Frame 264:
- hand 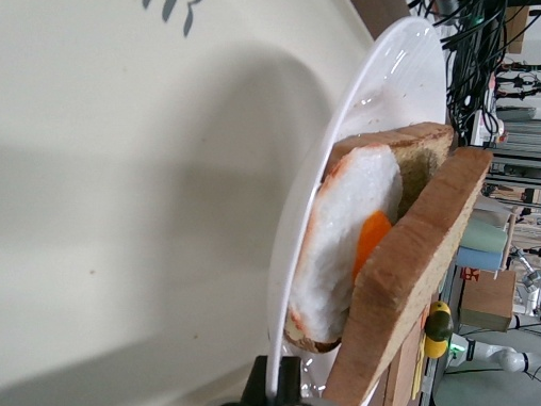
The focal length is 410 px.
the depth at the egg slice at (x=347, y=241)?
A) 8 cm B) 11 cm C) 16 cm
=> C) 16 cm
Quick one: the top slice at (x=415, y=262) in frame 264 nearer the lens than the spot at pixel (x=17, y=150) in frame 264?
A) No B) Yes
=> A) No
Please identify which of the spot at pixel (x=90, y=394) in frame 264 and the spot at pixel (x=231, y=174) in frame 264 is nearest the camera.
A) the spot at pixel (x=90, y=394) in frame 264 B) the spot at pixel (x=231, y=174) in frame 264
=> A) the spot at pixel (x=90, y=394) in frame 264
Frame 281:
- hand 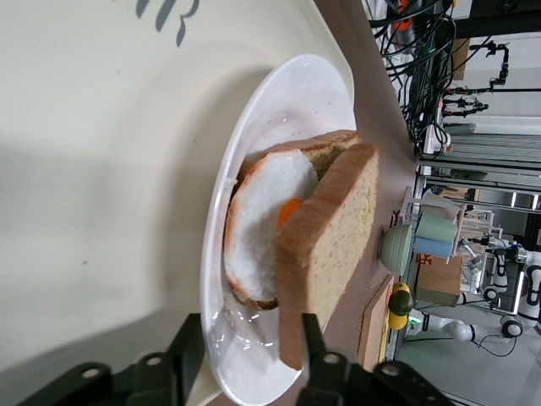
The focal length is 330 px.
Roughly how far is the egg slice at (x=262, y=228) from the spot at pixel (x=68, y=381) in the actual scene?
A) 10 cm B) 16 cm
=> A) 10 cm
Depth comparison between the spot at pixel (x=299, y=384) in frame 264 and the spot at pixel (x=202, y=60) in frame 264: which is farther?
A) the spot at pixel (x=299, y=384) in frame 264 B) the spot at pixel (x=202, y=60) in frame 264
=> B) the spot at pixel (x=202, y=60) in frame 264
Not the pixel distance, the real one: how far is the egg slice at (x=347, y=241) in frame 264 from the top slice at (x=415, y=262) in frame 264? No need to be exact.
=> 3 cm
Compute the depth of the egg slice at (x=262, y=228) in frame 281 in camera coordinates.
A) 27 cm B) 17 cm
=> B) 17 cm
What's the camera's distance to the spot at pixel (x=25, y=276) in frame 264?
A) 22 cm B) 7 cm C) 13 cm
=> C) 13 cm
